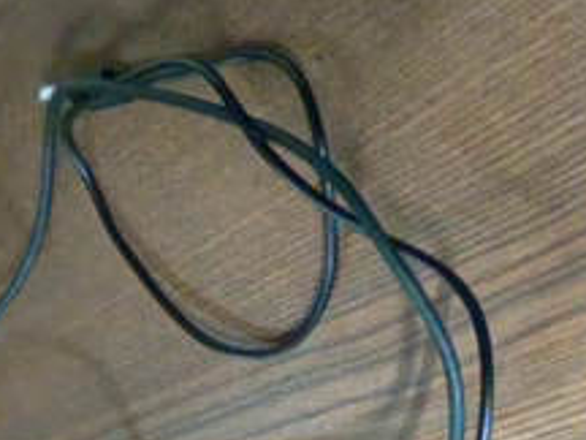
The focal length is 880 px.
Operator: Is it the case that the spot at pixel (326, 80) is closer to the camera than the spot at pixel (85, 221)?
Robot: yes
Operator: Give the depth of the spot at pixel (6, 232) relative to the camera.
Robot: 33.8 cm
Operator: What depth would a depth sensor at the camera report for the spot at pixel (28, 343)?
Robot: 35.3 cm
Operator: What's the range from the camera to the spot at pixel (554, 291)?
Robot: 23.2 cm
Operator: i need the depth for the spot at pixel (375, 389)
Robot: 27.3 cm
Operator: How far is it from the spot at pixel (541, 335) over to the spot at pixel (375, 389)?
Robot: 5.9 cm
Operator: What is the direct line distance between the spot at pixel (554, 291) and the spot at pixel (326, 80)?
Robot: 8.6 cm
